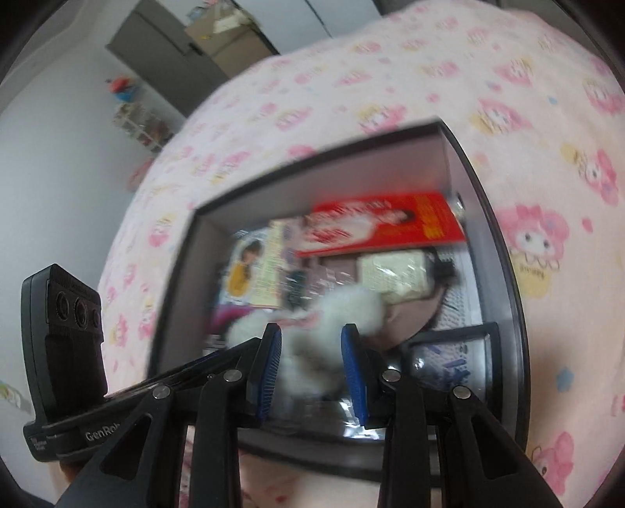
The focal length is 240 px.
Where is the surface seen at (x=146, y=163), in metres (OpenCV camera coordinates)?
(-1.478, -0.945, 1.681)

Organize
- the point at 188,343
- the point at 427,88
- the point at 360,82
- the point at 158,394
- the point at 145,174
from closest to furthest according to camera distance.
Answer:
the point at 158,394 → the point at 188,343 → the point at 427,88 → the point at 360,82 → the point at 145,174

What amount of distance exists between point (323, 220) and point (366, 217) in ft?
0.137

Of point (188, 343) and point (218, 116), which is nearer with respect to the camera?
point (188, 343)

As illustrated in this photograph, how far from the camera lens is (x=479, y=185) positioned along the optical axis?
10.9 cm

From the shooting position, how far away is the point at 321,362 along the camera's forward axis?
138 millimetres

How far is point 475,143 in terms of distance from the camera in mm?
208

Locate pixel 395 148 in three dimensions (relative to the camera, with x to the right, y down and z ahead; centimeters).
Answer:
(7.3, -10.1, 17.8)

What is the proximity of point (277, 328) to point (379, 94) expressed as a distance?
0.423 m

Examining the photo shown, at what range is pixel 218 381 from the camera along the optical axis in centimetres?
7.3

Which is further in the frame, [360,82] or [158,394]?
[360,82]

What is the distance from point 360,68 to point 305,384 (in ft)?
2.014

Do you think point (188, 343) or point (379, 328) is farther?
point (188, 343)

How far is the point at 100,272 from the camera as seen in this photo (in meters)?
1.525

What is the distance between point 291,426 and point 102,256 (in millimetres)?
2289

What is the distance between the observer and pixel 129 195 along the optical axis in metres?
1.739

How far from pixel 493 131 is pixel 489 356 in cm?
26.5

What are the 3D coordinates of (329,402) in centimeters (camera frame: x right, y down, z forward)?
(1.4, 9.2, 14.6)

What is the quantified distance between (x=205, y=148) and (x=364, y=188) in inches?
23.77

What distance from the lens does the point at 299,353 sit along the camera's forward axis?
13.9 cm

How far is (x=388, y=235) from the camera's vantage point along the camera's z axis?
17.9 cm

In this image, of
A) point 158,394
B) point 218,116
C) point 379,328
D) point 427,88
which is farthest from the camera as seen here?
point 218,116

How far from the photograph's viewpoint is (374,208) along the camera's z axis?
21.3 centimetres
